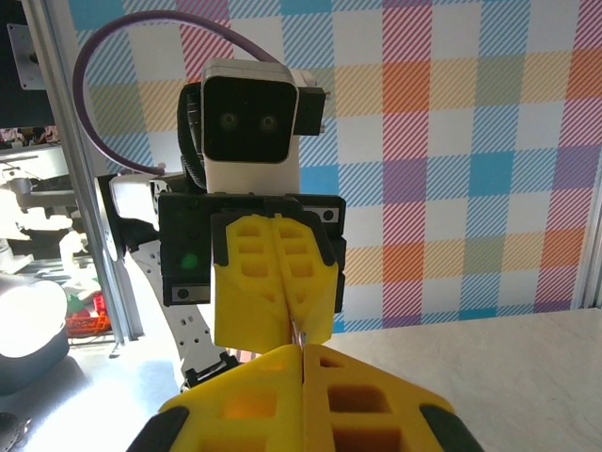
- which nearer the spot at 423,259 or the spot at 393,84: spot at 393,84
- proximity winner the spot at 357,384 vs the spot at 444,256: spot at 357,384
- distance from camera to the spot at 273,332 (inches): 5
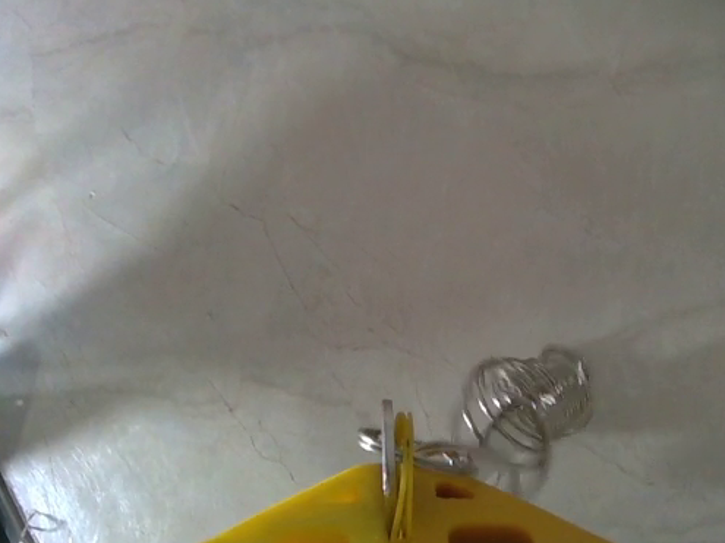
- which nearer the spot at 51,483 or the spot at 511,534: spot at 511,534
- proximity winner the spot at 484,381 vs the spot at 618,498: spot at 618,498
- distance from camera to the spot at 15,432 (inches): 15
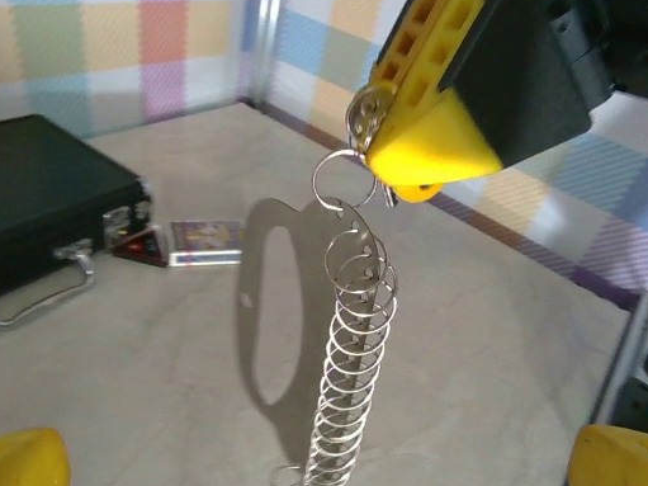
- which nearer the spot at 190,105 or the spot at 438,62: spot at 438,62
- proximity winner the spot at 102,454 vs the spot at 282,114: spot at 102,454
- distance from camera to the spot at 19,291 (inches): 18
